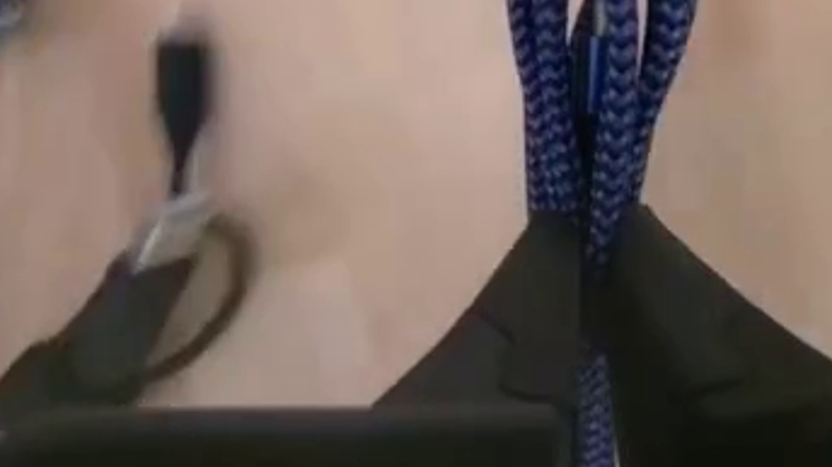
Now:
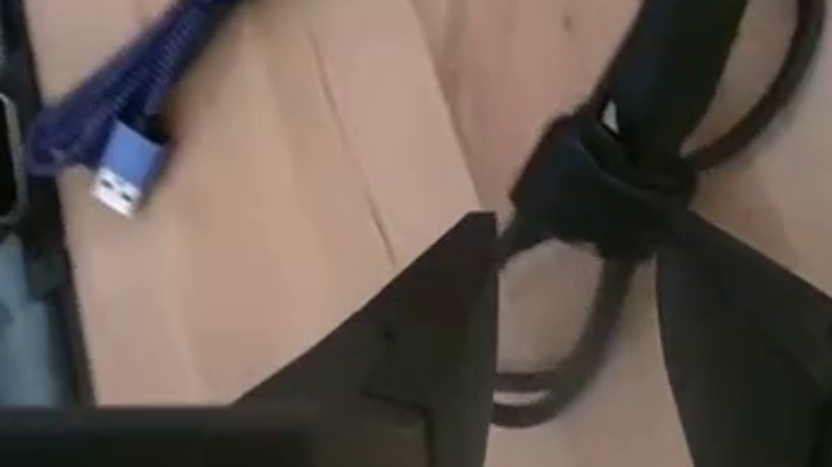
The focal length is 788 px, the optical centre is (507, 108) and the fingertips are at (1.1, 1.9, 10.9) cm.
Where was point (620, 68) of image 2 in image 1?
[78, 327]
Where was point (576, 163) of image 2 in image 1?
[35, 391]
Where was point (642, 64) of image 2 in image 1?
[91, 335]
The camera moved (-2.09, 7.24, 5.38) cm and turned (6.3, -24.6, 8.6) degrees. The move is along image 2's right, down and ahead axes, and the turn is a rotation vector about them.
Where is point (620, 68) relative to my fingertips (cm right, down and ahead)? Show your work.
Match in image 1: (78, 327)
Lens distortion: small
Corrected for the turn = (78, 327) rotated by (-6.3, 24.6, -8.6) degrees = (483, 426)
Shift in y = 426 - 68 = 358 px
Pixels from centre = 426 - 108 = 318 px
Depth = (focal length * move down - pixels from centre * move ahead) / shift = (788 * 7.24 - 318 * 5.38) / 358 = (5705.12 - 1710.84) / 358 = 3994.28 / 358 = 11.2 cm
Right of the camera = (x - centre x) * depth / focal length = (620 - 507) * 11.2 / 788 = 1.6 cm
Down from the camera = (y - centre y) * depth / focal length = (68 - 108) * 11.2 / 788 = -0.6 cm
From the fingertips = (right, down, depth) - fingertips = (1.6, -0.6, 11.2) - (1.1, 1.9, 10.9) = (0.5, -2.5, 0.3) cm
Between the fingers? no
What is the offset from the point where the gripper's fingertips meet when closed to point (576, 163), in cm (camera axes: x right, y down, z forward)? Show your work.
Match in image 1: (35, 391)
Lens distortion: small
Corrected for the turn = (35, 391) rotated by (-6.3, 24.6, -8.6) degrees = (455, 487)
Shift in y = 487 - 163 = 324 px
Pixels from centre = 487 - 108 = 379 px
Depth = (focal length * move down - pixels from centre * move ahead) / shift = (788 * 7.24 - 379 * 5.38) / 324 = (5705.12 - 2039.02) / 324 = 3666.1 / 324 = 11.3 cm
Right of the camera = (x - centre x) * depth / focal length = (576 - 507) * 11.3 / 788 = 1.0 cm
Down from the camera = (y - centre y) * depth / focal length = (163 - 108) * 11.3 / 788 = 0.8 cm
From the fingertips = (right, down, depth) - fingertips = (1.0, 0.8, 11.3) - (1.1, 1.9, 10.9) = (-0.1, -1.1, 0.4) cm
Between the fingers? maybe
